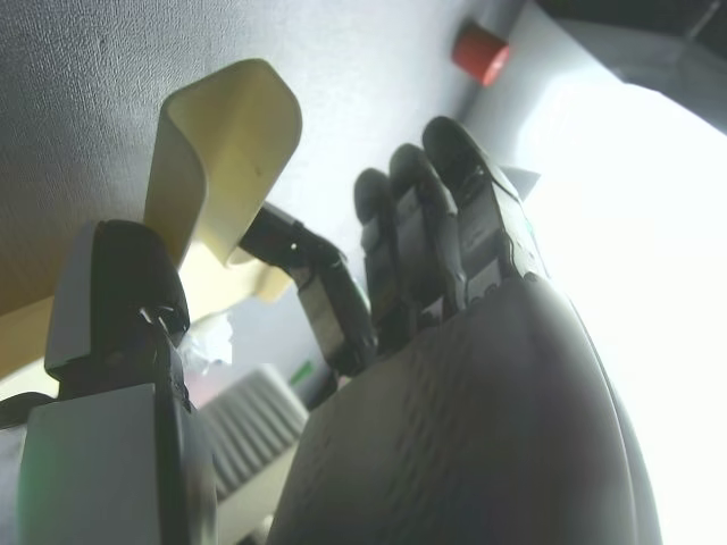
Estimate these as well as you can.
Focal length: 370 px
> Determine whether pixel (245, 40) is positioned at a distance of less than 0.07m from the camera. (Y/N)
N
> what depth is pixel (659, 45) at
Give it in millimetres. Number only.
294
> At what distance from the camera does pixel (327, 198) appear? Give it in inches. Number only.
10.4
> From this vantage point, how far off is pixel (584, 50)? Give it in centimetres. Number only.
27.4
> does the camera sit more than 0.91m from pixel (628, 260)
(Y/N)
N
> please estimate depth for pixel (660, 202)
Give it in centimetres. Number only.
32.4
